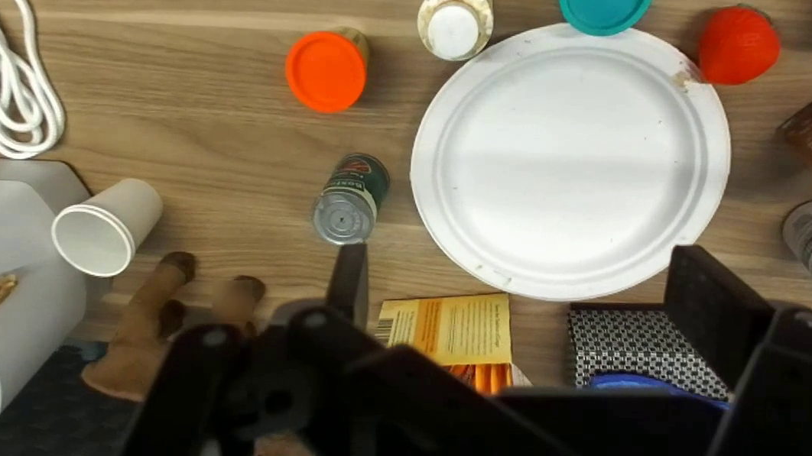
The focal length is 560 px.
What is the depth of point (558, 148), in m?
0.412
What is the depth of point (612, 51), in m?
0.363
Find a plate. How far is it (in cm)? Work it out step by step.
Position in the image: (573, 151)
Edges: (413, 150), (727, 175)
Apparent size = √((727 − 413)² + (175 − 150)²) = 315 px
Physical size ≈ 21.8 cm
Depth = focal length × physical size / apparent size = 560 × 21.8 / 315 = 38.8 cm
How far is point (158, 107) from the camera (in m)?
0.442
